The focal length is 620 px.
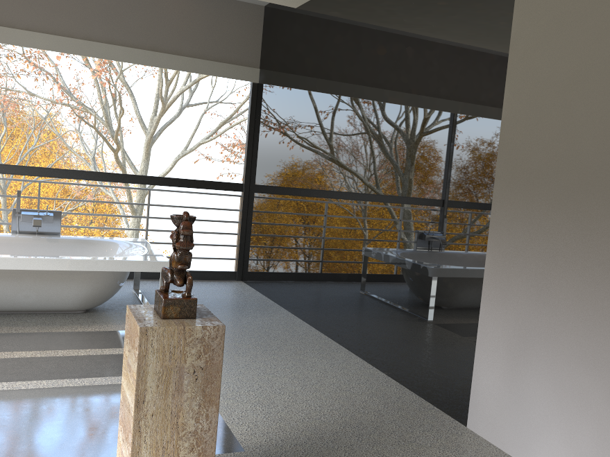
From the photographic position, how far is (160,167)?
8141 mm

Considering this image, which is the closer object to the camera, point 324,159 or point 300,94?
point 324,159

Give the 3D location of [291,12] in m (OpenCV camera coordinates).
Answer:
(-0.13, -2.06, 5.87)

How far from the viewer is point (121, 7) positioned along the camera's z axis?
238 inches

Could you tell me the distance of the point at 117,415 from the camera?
3012 millimetres

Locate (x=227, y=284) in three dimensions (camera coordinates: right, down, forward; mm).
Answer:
(-827, 599, 6589)

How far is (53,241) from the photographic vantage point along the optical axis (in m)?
5.37

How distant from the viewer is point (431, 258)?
3.57 m

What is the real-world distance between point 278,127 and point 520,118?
3.37 m

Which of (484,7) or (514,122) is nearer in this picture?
(514,122)

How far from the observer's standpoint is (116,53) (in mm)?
6073

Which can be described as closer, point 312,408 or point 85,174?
point 312,408

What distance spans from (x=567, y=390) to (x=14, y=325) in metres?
3.63

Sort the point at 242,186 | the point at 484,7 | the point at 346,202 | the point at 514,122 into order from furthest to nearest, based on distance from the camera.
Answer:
the point at 242,186, the point at 346,202, the point at 484,7, the point at 514,122

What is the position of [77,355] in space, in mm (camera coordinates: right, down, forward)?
(-1408, 786, 3852)

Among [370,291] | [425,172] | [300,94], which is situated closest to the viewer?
[425,172]

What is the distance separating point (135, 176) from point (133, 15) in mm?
1587

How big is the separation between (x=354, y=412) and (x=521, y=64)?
1.98 m

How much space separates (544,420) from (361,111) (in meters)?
2.52

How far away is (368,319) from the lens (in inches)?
166

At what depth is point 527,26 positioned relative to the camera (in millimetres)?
2937

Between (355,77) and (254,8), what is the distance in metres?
2.51

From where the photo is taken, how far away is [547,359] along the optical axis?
272 cm
